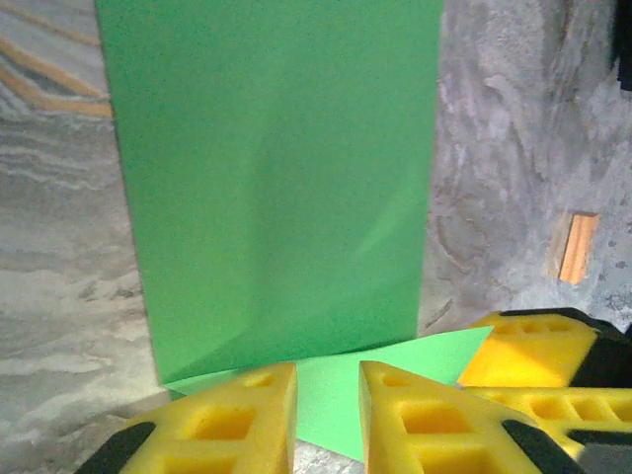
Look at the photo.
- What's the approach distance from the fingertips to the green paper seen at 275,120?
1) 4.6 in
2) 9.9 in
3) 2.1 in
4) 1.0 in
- 4) 1.0 in
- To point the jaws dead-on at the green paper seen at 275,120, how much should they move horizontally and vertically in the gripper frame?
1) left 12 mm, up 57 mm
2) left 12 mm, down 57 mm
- 1) left 12 mm, up 57 mm
